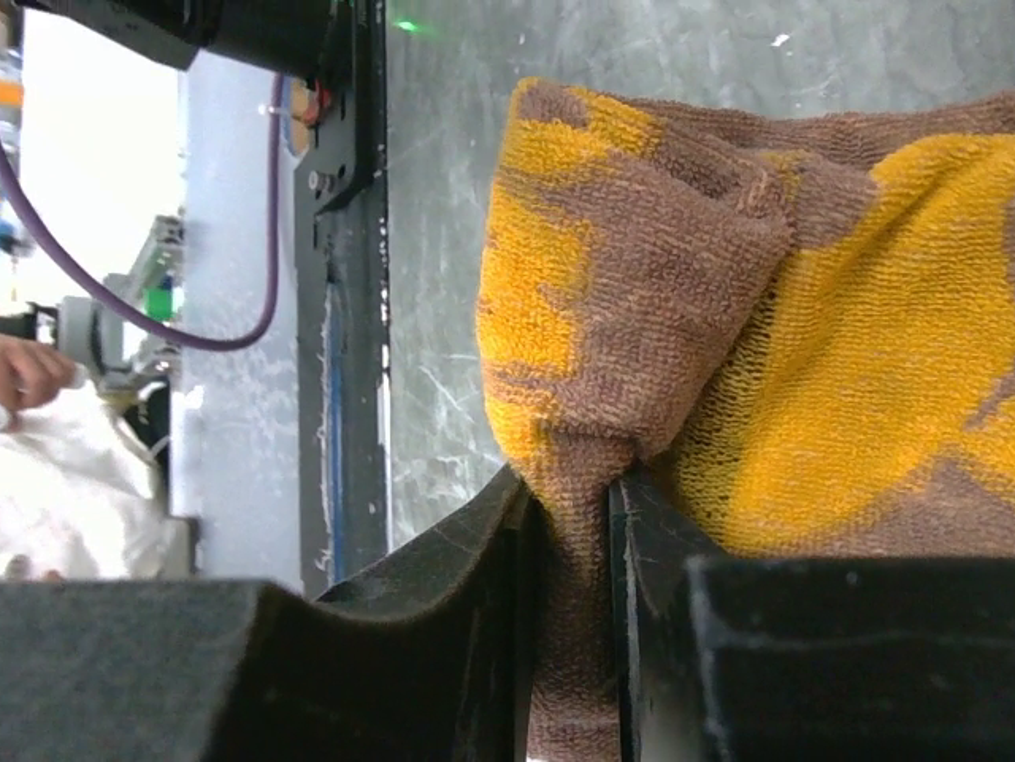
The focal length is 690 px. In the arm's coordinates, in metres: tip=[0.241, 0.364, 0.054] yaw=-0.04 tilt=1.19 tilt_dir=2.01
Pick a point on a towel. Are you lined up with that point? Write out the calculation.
Towel: pixel (900, 318)
Going straight down, the gripper lands at: (678, 462)
Error right in the image ≈ 0.059 m
Error up in the image ≈ 0.027 m
Image right, in the arm's axes = (cos(yaw), sin(yaw)) = (cos(-0.04), sin(-0.04)) = (0.999, -0.040)
Image up, in the arm's axes = (-sin(yaw), cos(yaw)) = (0.040, 0.999)
Move = error right · image right + error up · image up = 0.059 · (0.999, -0.040) + 0.027 · (0.040, 0.999) = (0.060, 0.025) m
Goal = tip + move = (0.241, 0.364) + (0.060, 0.025) = (0.301, 0.389) m
Length of the move = √(0.060² + 0.025²) = 0.065 m
Lined up (within 0.02 m)? 0.065 ≥ 0.02, so no
